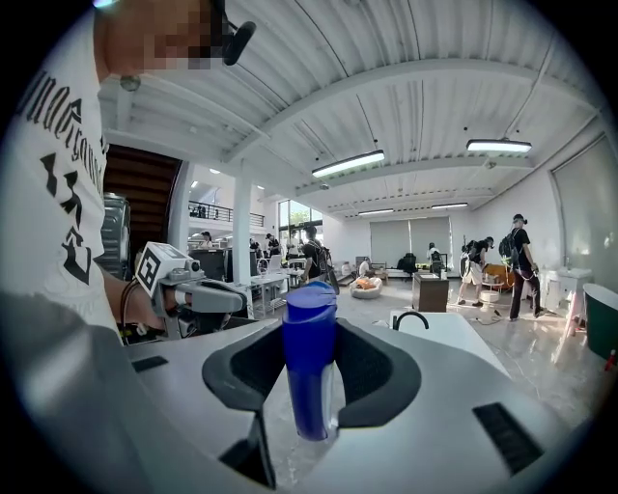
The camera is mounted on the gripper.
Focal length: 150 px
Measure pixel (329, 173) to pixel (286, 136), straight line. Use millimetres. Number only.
911
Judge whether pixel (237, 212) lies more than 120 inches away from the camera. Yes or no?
No.
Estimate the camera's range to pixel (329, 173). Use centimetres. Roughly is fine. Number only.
230
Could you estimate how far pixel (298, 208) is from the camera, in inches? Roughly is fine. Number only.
224
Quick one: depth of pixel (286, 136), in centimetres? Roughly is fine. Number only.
187
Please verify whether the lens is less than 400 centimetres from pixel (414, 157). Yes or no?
Yes.
